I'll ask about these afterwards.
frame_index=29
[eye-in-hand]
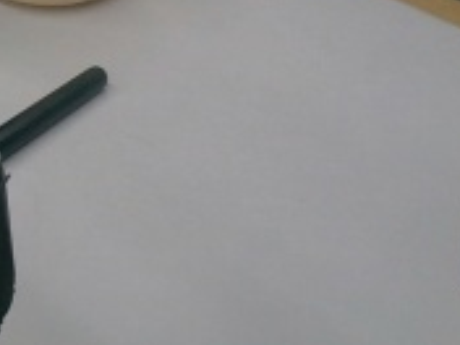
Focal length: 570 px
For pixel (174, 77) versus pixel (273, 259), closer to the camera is pixel (273, 259).
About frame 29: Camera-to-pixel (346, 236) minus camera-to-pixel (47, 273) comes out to 4.1 centimeters.
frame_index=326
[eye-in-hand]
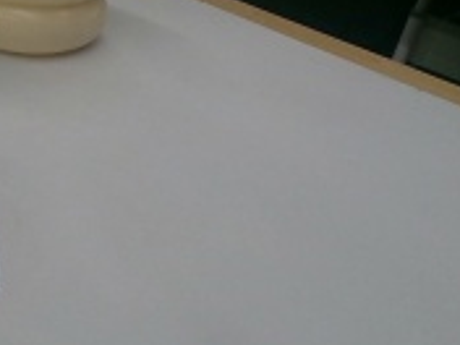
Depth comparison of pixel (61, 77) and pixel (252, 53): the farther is pixel (252, 53).
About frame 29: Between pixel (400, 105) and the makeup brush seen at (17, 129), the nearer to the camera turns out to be the makeup brush seen at (17, 129).
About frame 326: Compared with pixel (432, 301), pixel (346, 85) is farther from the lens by 17.1 centimeters.
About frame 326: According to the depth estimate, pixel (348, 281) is 24.6 centimeters from the camera.
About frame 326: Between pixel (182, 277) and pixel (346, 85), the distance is 24.2 centimeters.
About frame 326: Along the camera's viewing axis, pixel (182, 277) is 22.5 centimeters out.
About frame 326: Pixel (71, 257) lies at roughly 22.0 centimeters from the camera.
